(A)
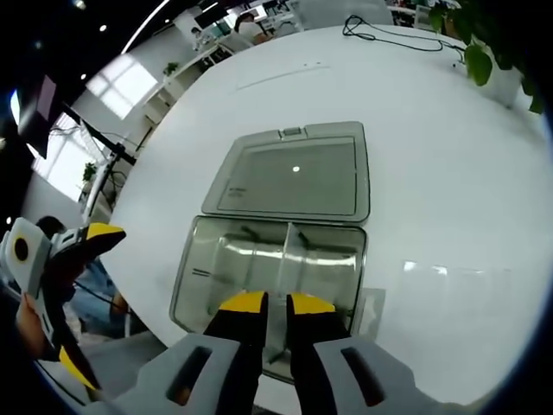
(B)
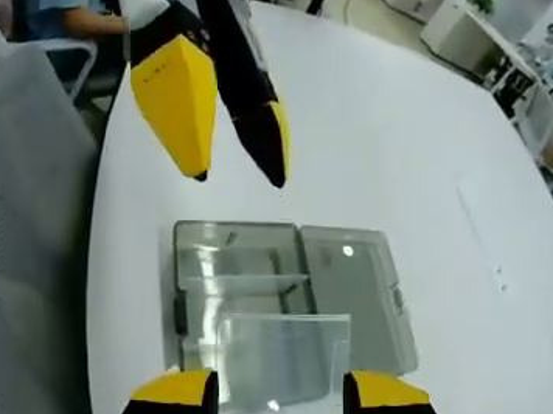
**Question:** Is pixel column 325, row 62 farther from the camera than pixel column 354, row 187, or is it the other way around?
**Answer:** pixel column 325, row 62

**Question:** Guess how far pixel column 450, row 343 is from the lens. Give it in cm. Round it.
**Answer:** 36

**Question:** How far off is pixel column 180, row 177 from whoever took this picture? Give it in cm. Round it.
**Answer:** 35

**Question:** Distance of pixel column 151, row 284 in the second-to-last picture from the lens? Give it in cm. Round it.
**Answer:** 24

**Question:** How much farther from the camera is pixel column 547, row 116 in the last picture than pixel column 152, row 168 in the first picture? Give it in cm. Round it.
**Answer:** 105

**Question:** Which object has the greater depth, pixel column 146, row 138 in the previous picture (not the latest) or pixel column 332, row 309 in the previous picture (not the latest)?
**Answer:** pixel column 146, row 138 in the previous picture (not the latest)

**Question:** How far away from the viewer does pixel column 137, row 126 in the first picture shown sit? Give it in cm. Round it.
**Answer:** 326

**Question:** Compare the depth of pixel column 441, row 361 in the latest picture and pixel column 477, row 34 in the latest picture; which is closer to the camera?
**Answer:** pixel column 441, row 361 in the latest picture

